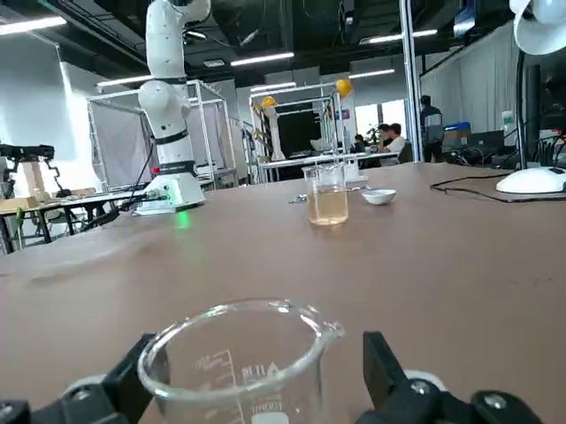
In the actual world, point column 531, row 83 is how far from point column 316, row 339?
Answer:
149.4 centimeters.
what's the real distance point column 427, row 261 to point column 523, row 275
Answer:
8.5 centimeters.
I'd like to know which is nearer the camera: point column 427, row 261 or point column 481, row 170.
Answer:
Point column 427, row 261.
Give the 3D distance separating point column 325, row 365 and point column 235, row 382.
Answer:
8.0 centimeters.
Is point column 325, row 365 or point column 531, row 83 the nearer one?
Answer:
Point column 325, row 365.
